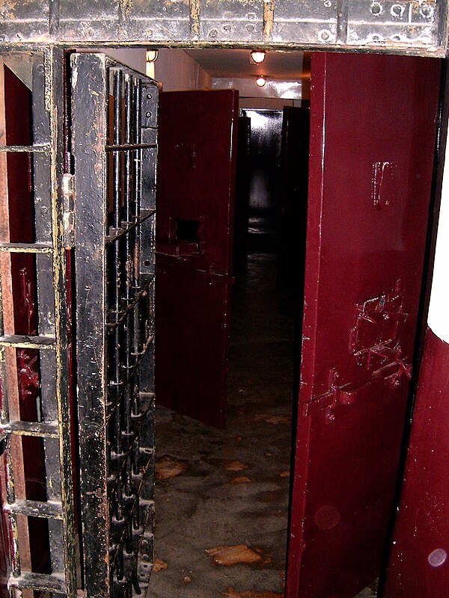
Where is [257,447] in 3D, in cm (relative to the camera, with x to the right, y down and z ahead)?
(22, 100, 392)

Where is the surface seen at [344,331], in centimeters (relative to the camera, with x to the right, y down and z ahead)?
(43, 12, 211)

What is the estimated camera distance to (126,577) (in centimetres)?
227

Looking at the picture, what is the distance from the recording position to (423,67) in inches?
86.2

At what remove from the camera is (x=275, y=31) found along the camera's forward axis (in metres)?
1.41

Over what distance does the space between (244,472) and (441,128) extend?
2325 millimetres

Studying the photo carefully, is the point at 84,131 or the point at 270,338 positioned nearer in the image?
the point at 84,131

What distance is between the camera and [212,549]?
2879mm

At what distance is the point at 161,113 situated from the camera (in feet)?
13.1

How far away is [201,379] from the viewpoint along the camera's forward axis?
4113 millimetres

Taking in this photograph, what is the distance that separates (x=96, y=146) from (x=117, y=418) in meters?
0.96

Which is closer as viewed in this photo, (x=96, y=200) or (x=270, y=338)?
(x=96, y=200)

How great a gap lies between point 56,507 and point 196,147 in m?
2.66

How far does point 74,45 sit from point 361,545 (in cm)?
223

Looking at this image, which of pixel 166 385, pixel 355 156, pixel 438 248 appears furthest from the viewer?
pixel 166 385

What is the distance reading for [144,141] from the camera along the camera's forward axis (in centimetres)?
227

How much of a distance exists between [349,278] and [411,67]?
32.2 inches

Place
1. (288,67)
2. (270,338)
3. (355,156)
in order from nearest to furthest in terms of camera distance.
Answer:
(355,156) → (270,338) → (288,67)

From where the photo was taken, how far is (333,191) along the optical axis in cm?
191

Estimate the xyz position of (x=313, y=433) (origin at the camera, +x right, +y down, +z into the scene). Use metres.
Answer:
(0.32, 0.49, 2.11)

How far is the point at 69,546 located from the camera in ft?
5.83

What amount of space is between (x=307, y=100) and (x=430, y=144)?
898 cm

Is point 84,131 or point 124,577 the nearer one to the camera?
point 84,131
